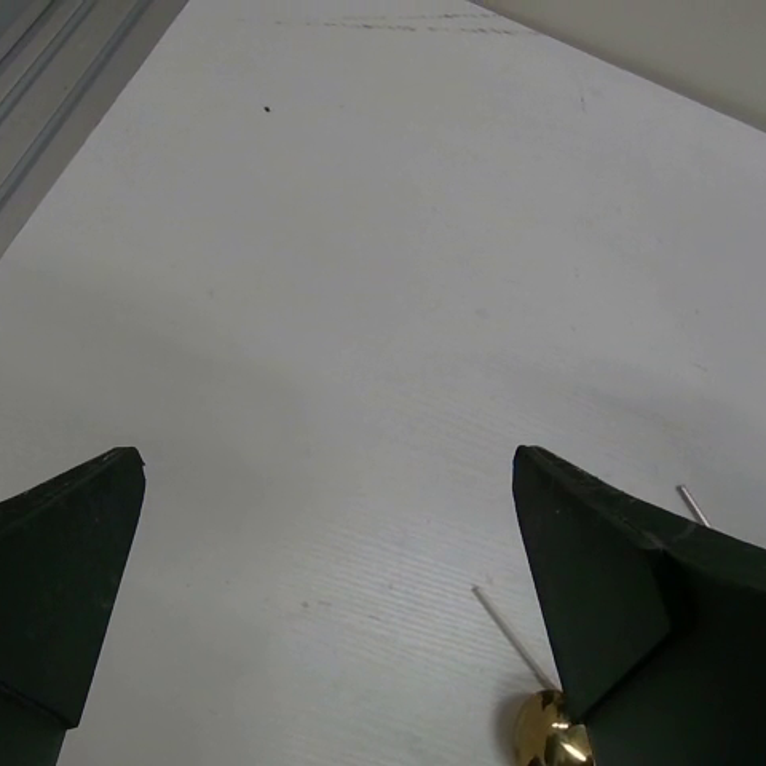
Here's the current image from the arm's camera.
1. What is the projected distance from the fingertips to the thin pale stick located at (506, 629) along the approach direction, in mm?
15 mm
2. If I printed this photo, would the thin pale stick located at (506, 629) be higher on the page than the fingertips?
no
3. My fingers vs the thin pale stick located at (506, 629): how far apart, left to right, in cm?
right: 8.0 cm
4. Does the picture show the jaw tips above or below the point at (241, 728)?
above
